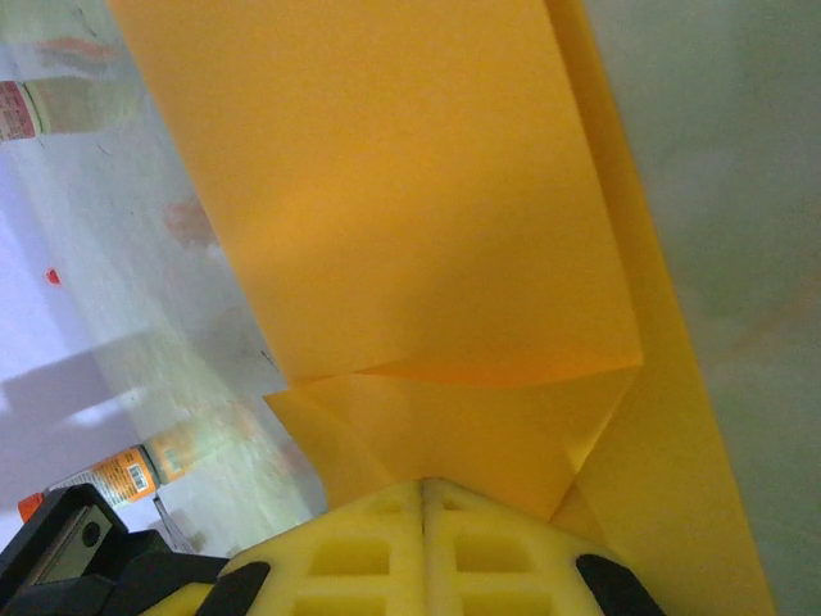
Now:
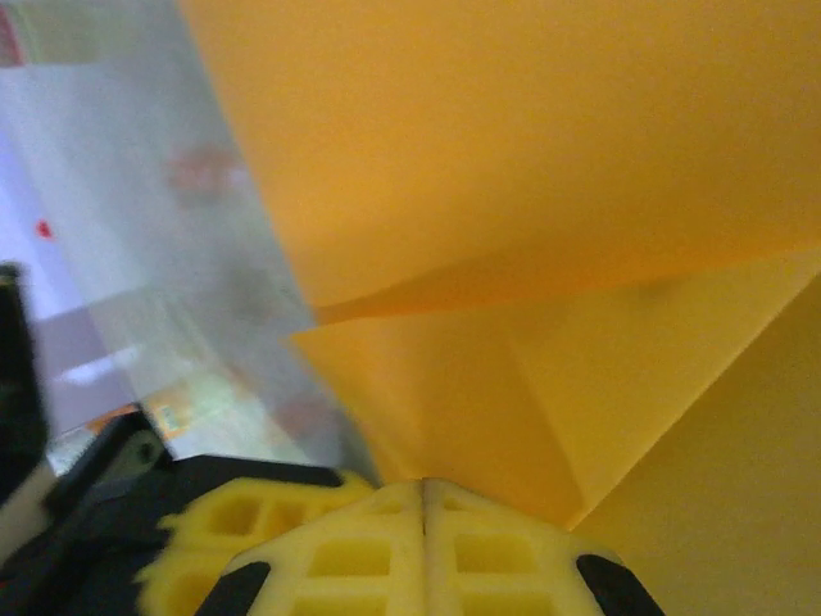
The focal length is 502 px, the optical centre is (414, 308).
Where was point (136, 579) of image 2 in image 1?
out of view
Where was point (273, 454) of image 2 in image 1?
[264, 500]
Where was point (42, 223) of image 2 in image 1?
[52, 271]
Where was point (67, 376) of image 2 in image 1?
[75, 418]
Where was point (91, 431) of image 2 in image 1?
[95, 474]
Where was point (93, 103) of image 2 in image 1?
[95, 168]
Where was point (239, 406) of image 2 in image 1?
[231, 452]
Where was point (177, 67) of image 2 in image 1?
[165, 146]
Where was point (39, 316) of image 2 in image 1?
[49, 360]
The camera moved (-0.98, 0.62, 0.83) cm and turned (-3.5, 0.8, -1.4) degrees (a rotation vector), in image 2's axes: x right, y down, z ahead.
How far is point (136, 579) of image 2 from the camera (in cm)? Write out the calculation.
Same point in image 1: out of view, so can't triangulate
Estimated depth ≈ 9.8 cm
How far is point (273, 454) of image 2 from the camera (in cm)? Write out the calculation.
Same point in image 1: (264, 500)
Lens distortion: small
Corrected for the turn = (264, 500) rotated by (3.5, -0.8, 1.4) degrees = (255, 463)
Disparity in x = 255 - 273 = -18 px
Pixels from centre = 255 - 414 = -159 px
Depth = (focal length * move right - pixels from centre * move ahead) / disparity = (502 * (-0.98) - (-159) * 0.83) / (-18) = (-491.96 - (-131.97)) / (-18) = -359.99 / (-18) = 20.0 cm
